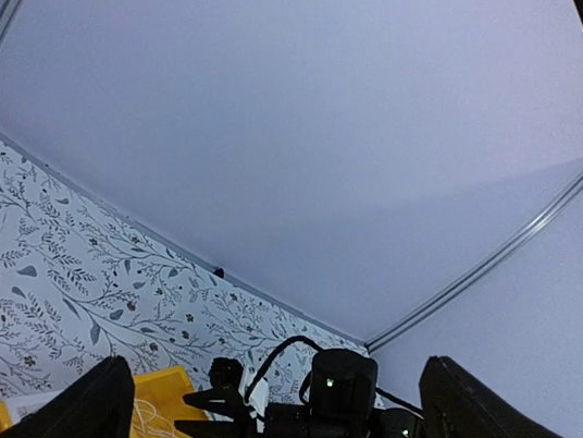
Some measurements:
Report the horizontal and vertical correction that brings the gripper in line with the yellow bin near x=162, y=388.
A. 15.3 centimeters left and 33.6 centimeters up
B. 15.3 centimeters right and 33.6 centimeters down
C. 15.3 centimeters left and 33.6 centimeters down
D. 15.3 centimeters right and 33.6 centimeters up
C.
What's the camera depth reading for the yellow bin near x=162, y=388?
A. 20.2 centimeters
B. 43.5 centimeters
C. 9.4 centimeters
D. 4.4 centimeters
B.
